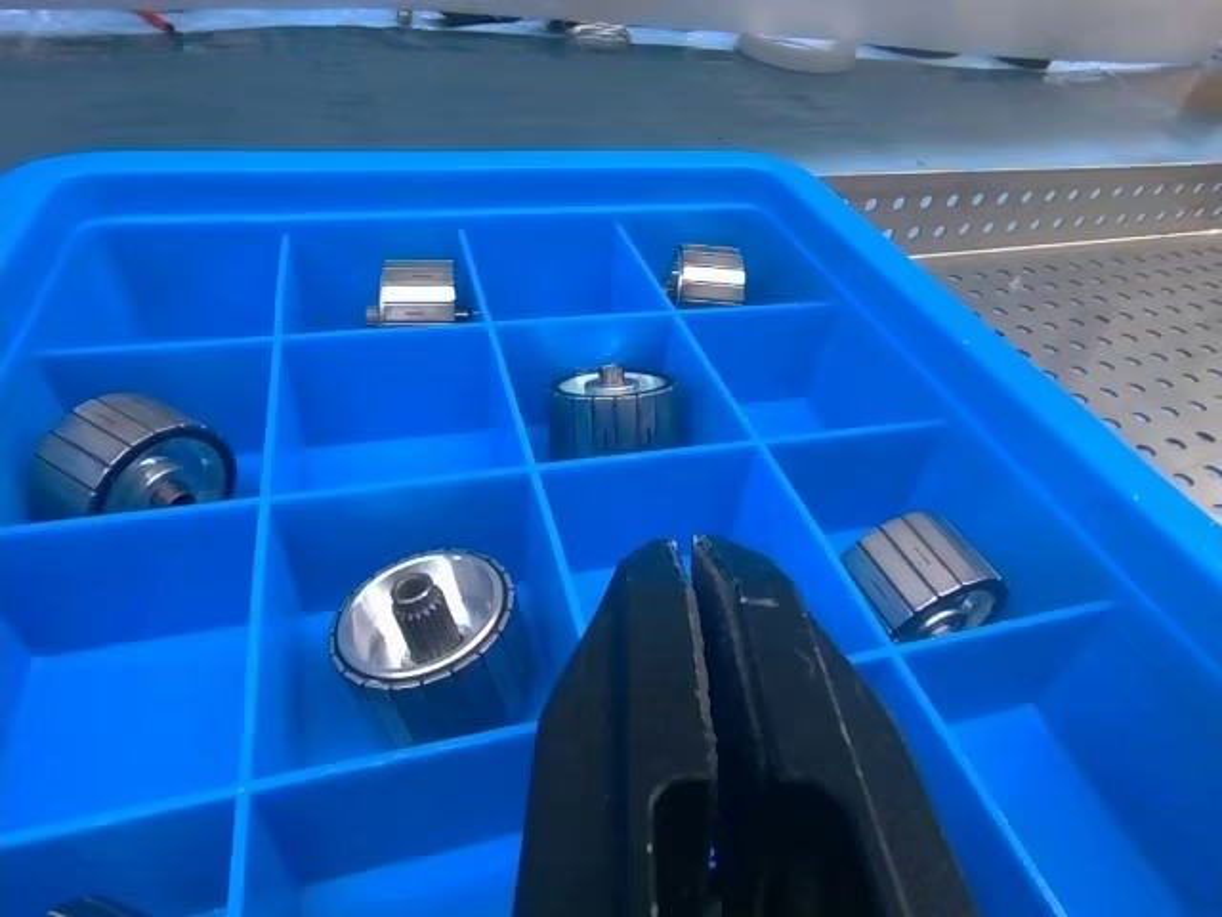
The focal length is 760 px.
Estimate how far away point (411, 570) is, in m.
0.146
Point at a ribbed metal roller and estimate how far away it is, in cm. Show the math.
Pixel: (430, 639)
Edges: (342, 674), (522, 621)
Size in pixels = sqrt((522 - 342)^2 + (674 - 621)^2) = 188 px
Real size ≈ 3.2 cm
Depth = focal length * real size / size in pixels = 760 * 3.2 / 188 = 12.9 cm
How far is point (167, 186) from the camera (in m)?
0.191
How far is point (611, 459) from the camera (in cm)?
16.1
